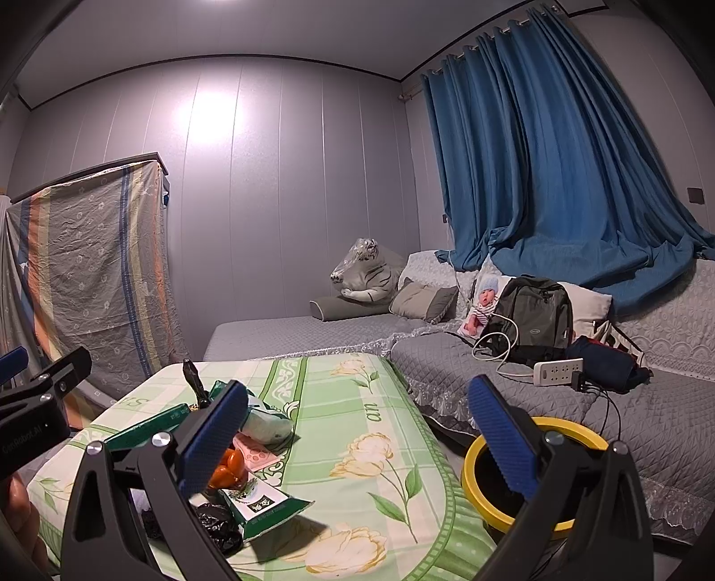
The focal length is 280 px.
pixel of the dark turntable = Can't see any dark turntable
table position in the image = (358, 429)
